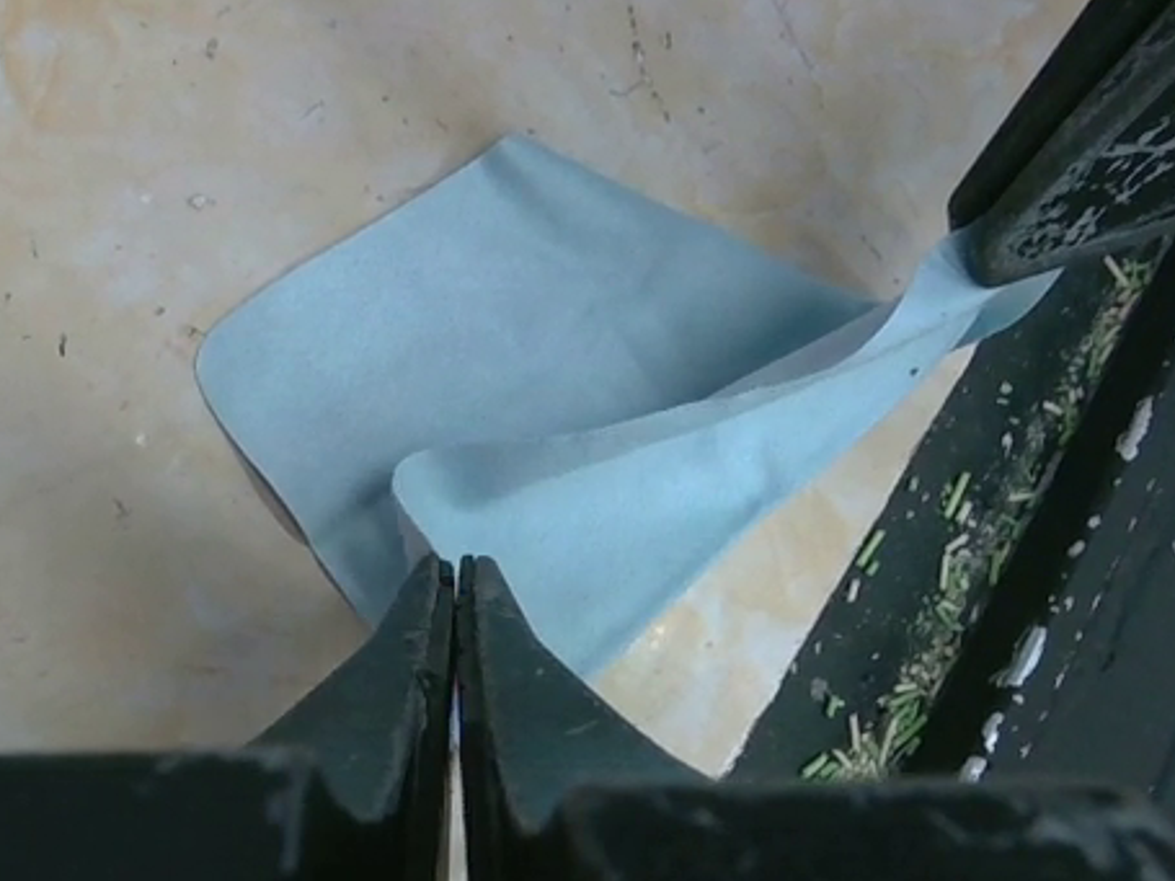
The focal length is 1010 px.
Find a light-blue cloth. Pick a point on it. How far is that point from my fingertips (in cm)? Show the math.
Where the fingertips would meet: pixel (458, 584), depth ≈ 14.9 cm
Light-blue cloth: pixel (538, 373), depth ≈ 18.0 cm
Forward = object depth − fingertip depth = 18.0 − 14.9 = 3.1 cm
Right of the fingertips ≈ 1.4 cm
Down from the fingertips ≈ -3.3 cm
Straight-line distance = √(forward² + right² + down²) = √(3.1² + 1.4² + (-3.3)²) = 4.7 cm
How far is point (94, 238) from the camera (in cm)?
16.0
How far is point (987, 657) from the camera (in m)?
0.207
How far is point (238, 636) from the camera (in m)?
0.155
